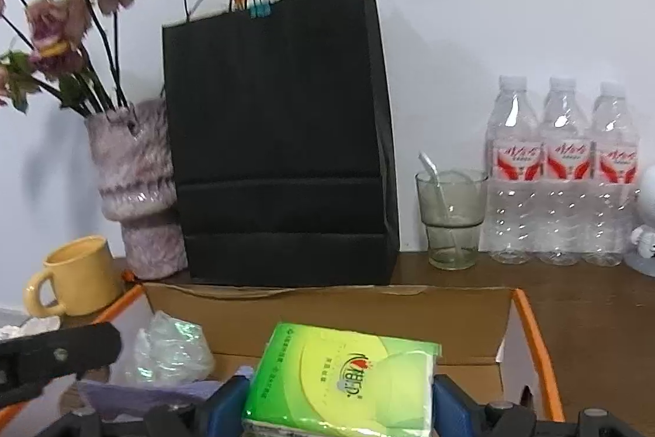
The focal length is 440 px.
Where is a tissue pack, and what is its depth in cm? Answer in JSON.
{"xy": [343, 395], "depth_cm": 12.9}
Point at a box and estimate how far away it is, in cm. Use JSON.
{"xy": [533, 328], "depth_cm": 25.6}
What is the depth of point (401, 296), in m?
0.33
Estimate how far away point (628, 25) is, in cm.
38.1
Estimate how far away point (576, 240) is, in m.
0.48
